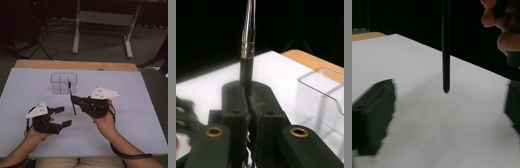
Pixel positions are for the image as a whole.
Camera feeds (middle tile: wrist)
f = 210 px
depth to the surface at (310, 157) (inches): 2
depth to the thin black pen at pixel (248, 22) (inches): 3
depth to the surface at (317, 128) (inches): 12
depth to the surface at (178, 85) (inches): 19
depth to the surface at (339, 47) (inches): 61
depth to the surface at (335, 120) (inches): 11
